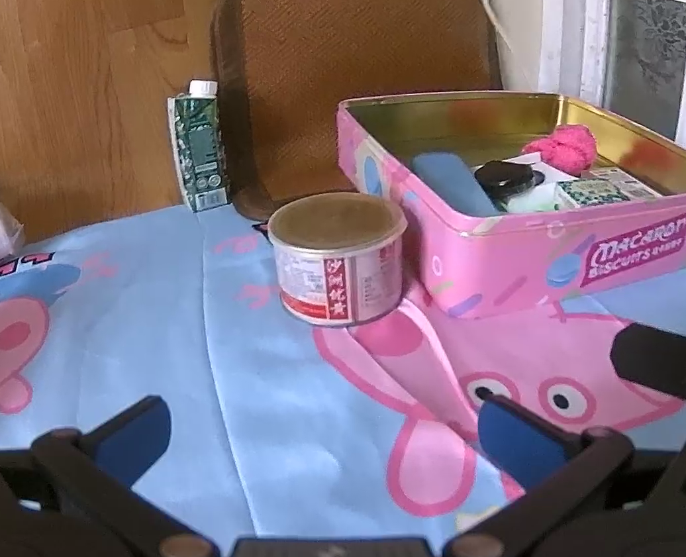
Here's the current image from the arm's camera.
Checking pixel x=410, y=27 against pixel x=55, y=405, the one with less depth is pixel x=55, y=405.
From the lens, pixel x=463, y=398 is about 24 centimetres away.
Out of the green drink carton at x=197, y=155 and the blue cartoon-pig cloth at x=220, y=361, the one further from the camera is the green drink carton.
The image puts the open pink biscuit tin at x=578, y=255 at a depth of 29 centimetres.
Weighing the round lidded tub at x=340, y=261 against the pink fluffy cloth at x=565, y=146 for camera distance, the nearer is the round lidded tub.
